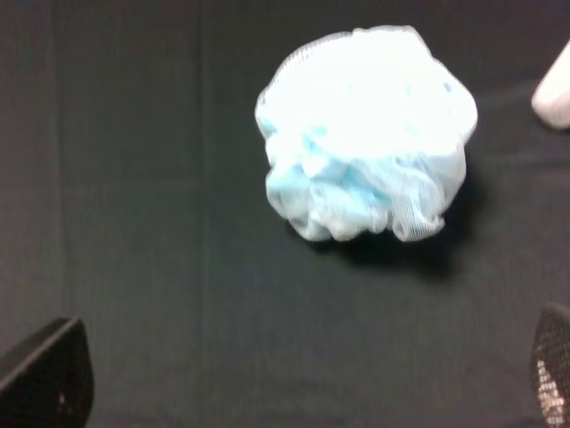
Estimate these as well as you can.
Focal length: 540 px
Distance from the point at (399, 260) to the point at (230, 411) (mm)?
152 millimeters
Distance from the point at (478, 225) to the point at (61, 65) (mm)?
367 millimeters
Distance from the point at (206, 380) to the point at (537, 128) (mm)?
318 millimeters
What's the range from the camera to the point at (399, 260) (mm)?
384 millimeters
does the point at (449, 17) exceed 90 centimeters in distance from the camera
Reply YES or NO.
NO
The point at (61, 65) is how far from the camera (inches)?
18.6 inches
